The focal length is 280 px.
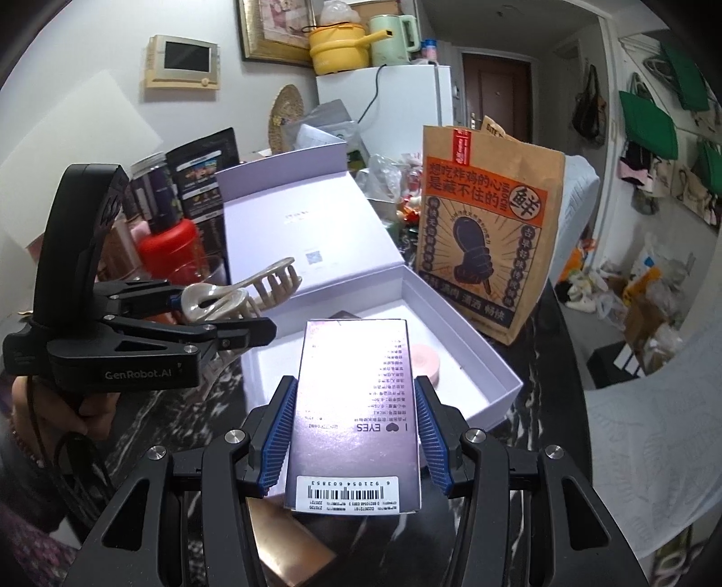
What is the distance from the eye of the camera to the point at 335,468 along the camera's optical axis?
9.0 cm

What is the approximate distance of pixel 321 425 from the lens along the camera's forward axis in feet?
0.332

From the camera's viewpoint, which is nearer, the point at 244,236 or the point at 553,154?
the point at 553,154

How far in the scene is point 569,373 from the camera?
0.255 meters

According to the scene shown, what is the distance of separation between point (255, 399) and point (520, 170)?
1.065 feet

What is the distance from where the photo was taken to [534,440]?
0.674ft

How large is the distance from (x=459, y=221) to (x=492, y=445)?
10.37 inches

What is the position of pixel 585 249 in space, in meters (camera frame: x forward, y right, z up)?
(1.369, 1.555, 0.394)

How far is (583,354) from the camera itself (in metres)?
1.074

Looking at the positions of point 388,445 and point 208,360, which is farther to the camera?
point 208,360

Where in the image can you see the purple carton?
[357, 407]

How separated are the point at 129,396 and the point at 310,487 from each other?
0.371 meters

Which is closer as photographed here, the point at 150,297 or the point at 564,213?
the point at 150,297

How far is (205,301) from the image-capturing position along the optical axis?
18.2cm

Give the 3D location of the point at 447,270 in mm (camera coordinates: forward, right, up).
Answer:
(323, 112, 46)

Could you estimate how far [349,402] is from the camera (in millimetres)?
107

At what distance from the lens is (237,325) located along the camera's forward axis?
0.152 meters

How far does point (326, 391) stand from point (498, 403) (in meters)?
0.157
